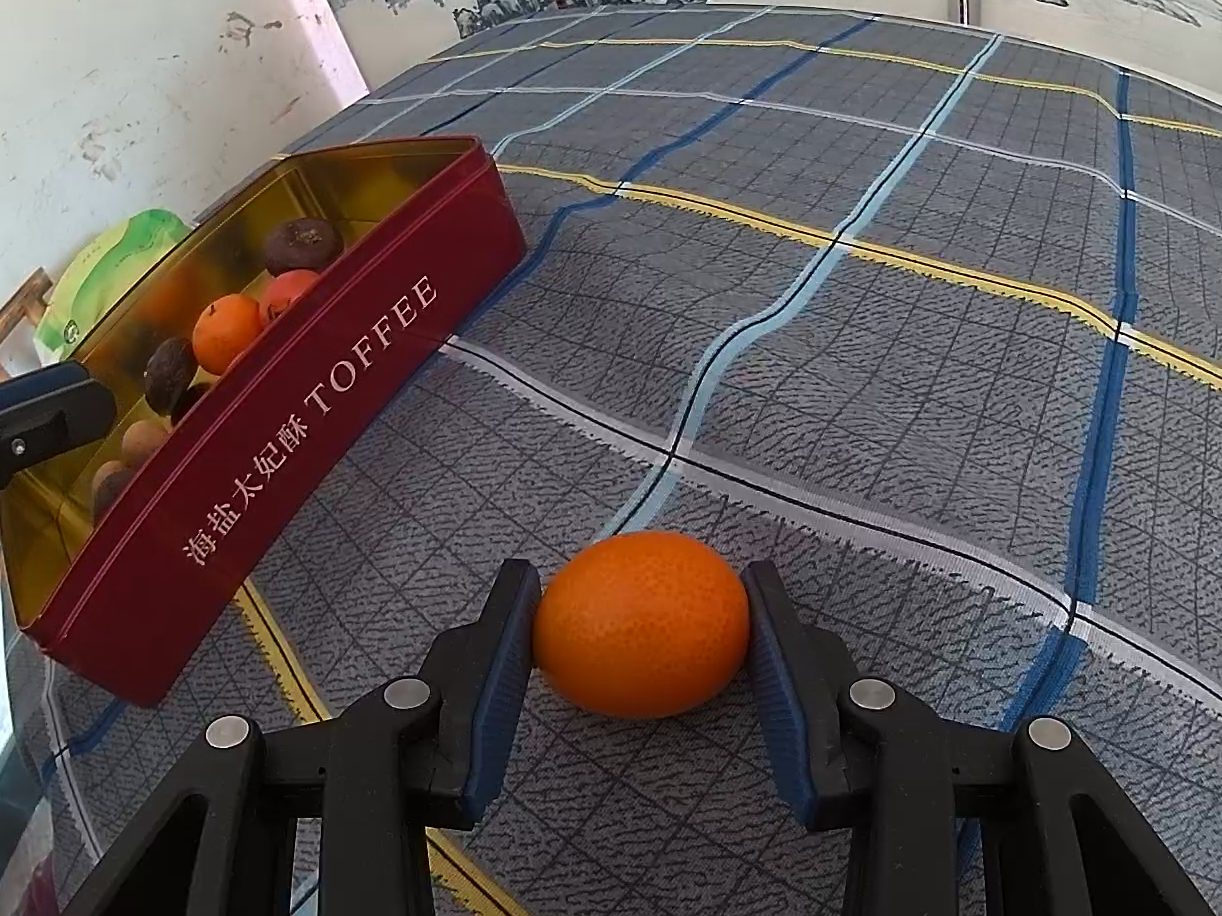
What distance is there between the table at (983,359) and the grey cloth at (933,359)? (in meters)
0.015 m.
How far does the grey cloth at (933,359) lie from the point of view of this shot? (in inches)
6.2 in.
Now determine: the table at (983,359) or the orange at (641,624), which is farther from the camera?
The table.
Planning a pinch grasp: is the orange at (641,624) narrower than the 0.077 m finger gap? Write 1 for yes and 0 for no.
1
